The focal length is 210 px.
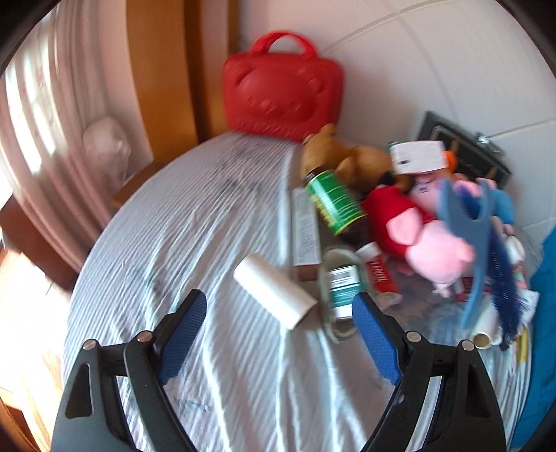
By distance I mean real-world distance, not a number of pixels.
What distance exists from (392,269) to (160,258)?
342 millimetres

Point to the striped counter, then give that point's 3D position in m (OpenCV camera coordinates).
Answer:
(195, 223), at (-0.131, -0.019, 0.324)

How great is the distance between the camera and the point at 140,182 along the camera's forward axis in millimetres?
642

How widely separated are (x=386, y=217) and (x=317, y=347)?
0.607 ft

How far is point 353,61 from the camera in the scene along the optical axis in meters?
0.380

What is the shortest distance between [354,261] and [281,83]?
14.64 inches

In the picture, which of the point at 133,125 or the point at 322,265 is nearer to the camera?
the point at 322,265

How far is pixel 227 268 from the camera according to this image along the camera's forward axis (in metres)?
0.277

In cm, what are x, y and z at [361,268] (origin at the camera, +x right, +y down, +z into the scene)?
(9.4, 3.8, 22.2)

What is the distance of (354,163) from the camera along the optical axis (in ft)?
0.977

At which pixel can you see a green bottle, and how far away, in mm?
(335,205), 256 mm

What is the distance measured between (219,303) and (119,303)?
0.497ft

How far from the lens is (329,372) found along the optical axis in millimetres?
195

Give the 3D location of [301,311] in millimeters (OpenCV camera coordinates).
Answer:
(24, 75, 201)

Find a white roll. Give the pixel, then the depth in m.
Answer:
(275, 290), 0.215 m

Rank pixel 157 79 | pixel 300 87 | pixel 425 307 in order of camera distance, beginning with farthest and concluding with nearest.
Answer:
pixel 157 79
pixel 300 87
pixel 425 307

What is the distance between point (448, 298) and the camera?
248 millimetres

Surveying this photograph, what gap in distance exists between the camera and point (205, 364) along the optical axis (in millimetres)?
195

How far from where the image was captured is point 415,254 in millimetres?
220

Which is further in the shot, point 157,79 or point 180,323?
point 157,79
